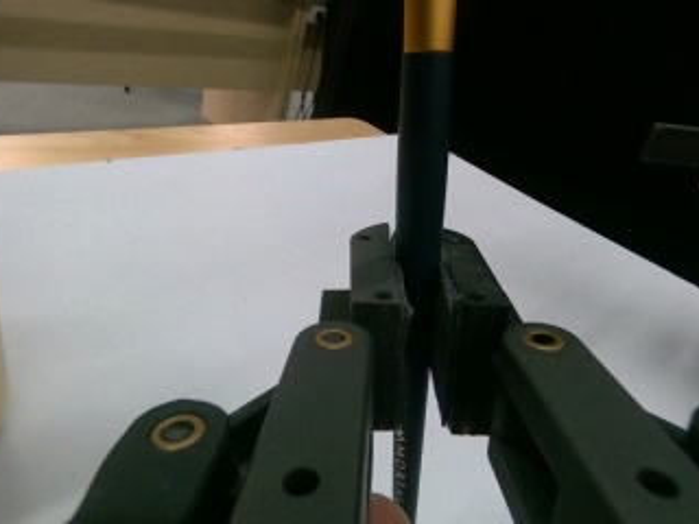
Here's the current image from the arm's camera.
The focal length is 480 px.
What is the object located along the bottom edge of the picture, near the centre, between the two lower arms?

A human fingertip, partly visible

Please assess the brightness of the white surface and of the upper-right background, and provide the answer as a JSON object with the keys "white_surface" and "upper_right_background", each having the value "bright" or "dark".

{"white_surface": "bright", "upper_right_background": "dark"}

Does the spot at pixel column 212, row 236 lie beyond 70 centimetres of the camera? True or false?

false

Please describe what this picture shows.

A dark gripper with two jaws holds a slender, dark, upright object with a gold-coloured section at the top, above a white surface.

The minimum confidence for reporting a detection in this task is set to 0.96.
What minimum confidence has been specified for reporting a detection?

0.96

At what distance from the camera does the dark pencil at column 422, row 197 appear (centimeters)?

The dark pencil at column 422, row 197 sits 8.8 centimetres from the camera.

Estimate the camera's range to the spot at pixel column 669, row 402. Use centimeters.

Judging by eye, the spot at pixel column 669, row 402 is 29.6 centimetres from the camera.

